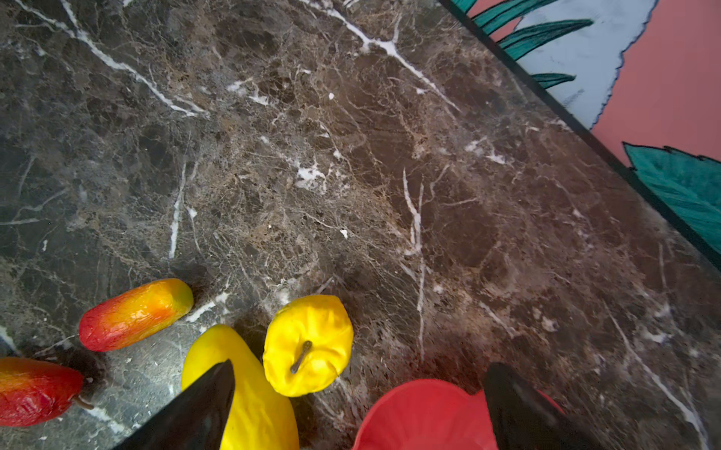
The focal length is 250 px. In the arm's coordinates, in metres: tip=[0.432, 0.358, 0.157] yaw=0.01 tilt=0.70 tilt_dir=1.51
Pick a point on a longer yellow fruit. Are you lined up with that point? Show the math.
Longer yellow fruit: pixel (261, 427)
Where the gripper would land, going straight down: (348, 339)
Offset right in the image ≈ -0.060 m
Offset up in the image ≈ -0.055 m
Image right, in the arm's axes = (cos(yaw), sin(yaw)) = (cos(0.01), sin(0.01)) = (1.000, 0.010)
Image up, in the arm's axes = (-sin(yaw), cos(yaw)) = (-0.010, 1.000)
Move = offset right * image right + offset up * image up = -0.060 * (1.000, 0.010) + (-0.055) * (-0.010, 1.000) = (-0.059, -0.056) m
Goal = tip + move = (0.432, 0.358) + (-0.059, -0.056) = (0.373, 0.302) m
Distance to move = sqrt((-0.059)^2 + (-0.056)^2) = 0.081 m
Lined up (within 0.02 m)? 0.081 >= 0.02, so no
